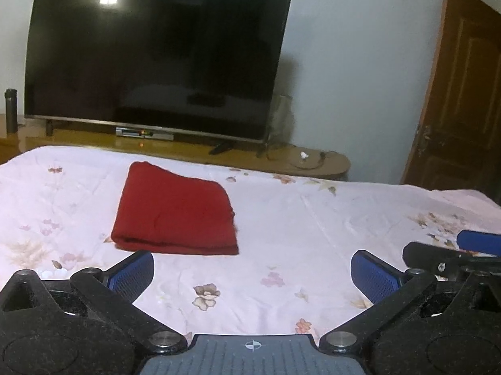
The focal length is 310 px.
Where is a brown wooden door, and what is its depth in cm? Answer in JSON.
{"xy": [467, 96], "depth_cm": 154.2}
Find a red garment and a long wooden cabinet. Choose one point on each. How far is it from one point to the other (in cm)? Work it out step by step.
Red garment: pixel (176, 212), depth: about 60.7 cm
Long wooden cabinet: pixel (181, 144), depth: about 136.8 cm
Offset across the image: about 28.9 cm
Depth offset = 136.8 - 60.7 = 76.1 cm
Distance = sqrt(offset across the image^2 + depth offset^2) = sqrt(28.9^2 + 76.1^2) = 81.4 cm
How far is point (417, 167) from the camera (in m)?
1.717
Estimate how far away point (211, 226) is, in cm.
58.9
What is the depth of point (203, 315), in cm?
40.8
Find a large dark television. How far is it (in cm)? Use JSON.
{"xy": [157, 56], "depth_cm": 119.6}
